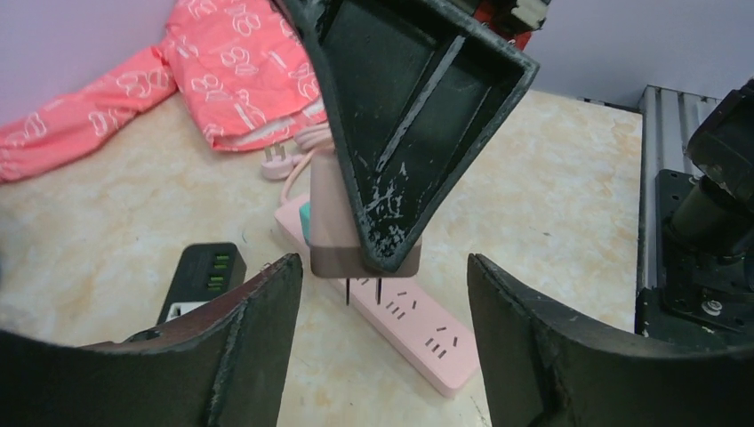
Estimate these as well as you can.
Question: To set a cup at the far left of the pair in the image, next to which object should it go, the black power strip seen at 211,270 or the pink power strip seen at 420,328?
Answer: The black power strip.

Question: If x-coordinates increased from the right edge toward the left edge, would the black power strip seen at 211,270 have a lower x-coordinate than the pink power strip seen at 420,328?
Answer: No.

